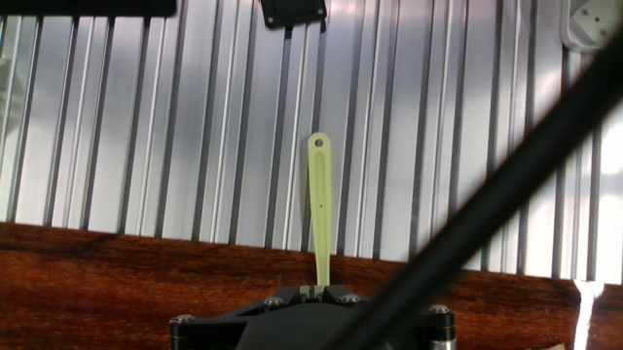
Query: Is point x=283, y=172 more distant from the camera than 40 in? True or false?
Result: false
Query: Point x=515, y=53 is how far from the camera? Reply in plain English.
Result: Depth: 19.8 in.
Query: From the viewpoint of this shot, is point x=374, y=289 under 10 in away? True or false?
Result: false
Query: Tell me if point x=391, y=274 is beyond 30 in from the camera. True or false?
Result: false
